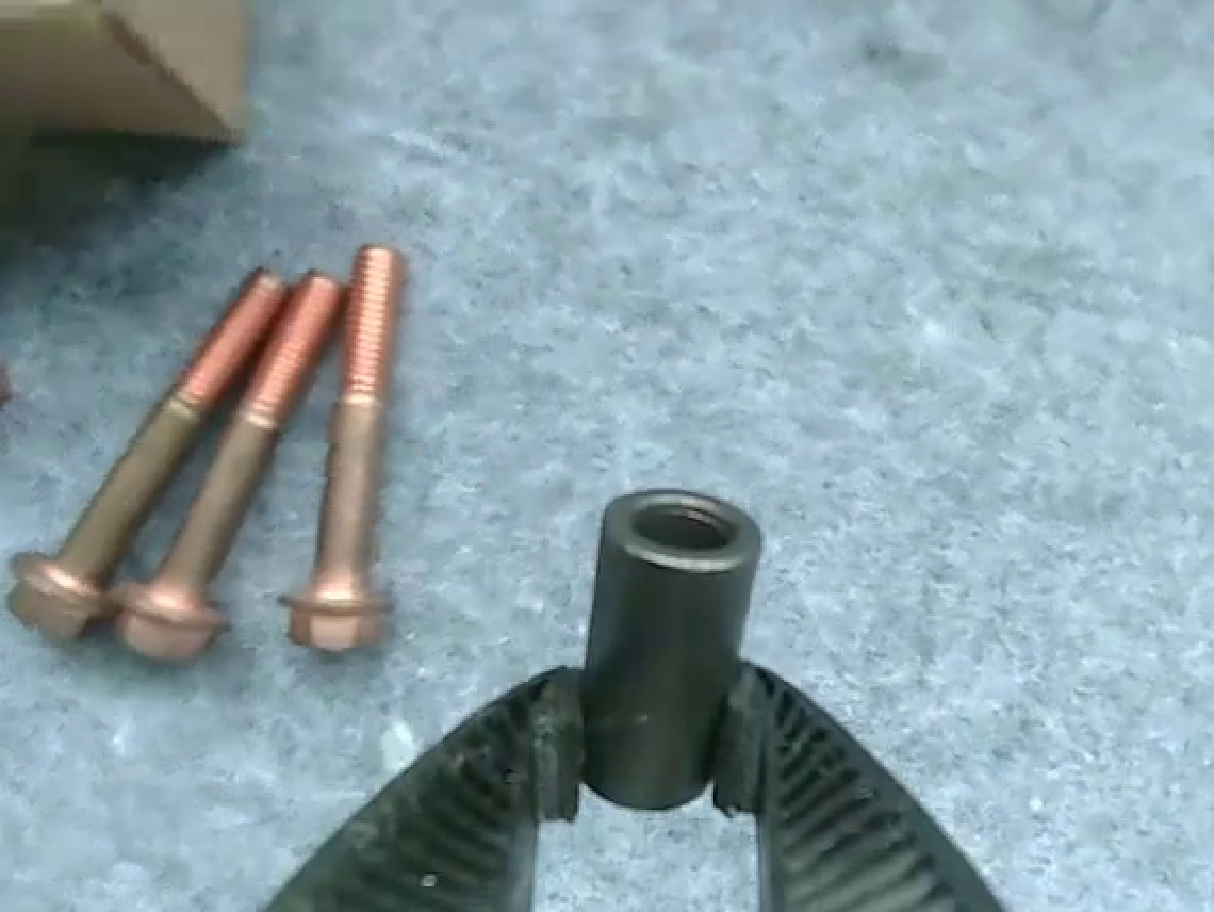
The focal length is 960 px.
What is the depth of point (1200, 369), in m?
0.198
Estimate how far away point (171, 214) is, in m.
0.182
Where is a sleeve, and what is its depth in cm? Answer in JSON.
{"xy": [671, 597], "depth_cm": 10.6}
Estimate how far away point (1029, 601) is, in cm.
19.7
